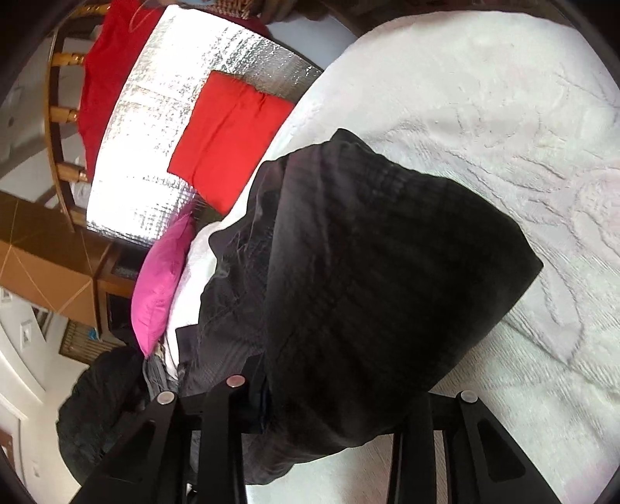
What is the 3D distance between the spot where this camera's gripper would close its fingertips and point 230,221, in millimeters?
468

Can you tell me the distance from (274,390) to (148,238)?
1.06 m

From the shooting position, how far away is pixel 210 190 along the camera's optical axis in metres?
0.64

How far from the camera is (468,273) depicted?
2.51 inches

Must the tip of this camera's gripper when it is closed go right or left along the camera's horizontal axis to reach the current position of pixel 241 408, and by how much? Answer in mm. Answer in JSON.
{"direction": "left", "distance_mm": 26}

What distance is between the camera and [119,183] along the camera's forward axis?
25.82 inches

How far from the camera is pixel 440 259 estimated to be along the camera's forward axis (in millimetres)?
70

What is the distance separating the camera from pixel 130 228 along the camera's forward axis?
0.79 metres

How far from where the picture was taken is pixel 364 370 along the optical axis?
7.2 cm

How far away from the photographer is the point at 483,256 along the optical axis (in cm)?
6.2

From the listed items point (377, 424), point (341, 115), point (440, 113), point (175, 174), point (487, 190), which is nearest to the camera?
point (377, 424)

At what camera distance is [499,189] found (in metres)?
0.09

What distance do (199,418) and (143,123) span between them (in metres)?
0.94

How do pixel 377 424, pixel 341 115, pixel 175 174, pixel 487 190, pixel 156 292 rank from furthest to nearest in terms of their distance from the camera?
pixel 175 174, pixel 156 292, pixel 341 115, pixel 487 190, pixel 377 424

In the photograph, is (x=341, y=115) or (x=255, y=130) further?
(x=255, y=130)

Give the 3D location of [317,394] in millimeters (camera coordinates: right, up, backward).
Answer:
(1, -43, -76)

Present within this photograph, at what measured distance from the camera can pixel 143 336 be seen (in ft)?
1.89

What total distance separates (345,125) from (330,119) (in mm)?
49

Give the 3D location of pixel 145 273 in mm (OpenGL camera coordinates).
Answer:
(-477, -5, -555)

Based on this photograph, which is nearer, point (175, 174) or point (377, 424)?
point (377, 424)

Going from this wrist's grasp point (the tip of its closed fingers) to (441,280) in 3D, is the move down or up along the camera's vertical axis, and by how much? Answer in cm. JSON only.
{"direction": "up", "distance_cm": 3.4}

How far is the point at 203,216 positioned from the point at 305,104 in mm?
651

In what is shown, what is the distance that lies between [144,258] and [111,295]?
241mm

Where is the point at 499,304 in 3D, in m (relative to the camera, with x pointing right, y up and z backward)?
(0.061, -0.011, -0.060)

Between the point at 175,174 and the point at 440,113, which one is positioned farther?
the point at 175,174

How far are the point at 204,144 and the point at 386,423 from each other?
2.586 feet

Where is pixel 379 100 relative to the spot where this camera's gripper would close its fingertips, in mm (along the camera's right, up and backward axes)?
(68, 216, -66)
